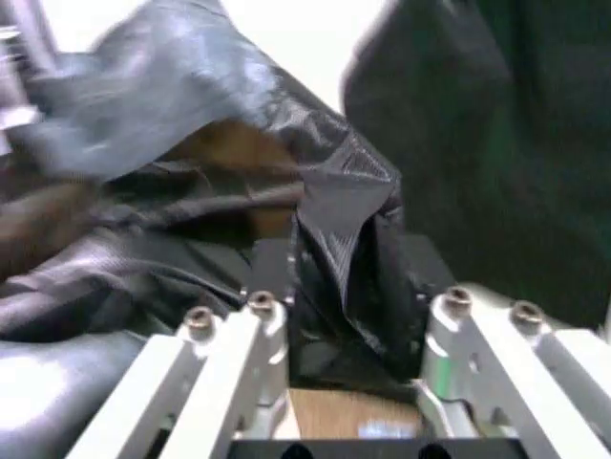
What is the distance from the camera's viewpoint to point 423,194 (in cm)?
40.0

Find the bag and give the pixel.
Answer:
[345,239]

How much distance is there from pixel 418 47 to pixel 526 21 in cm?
10.1

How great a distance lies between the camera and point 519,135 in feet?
1.081

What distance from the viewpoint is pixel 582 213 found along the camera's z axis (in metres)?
0.319

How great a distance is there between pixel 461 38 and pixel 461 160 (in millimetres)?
101

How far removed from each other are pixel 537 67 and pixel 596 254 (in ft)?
0.532

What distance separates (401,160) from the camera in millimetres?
392

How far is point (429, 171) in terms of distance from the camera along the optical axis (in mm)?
387

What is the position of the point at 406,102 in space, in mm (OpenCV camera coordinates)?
(126, -117, 369)

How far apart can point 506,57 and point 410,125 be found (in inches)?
4.17

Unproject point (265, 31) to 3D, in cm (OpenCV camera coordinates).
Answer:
(-5.2, -22.2, 45.3)

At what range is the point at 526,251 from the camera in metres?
0.363

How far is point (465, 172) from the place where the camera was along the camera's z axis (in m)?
0.370

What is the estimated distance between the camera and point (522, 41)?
1.006 feet
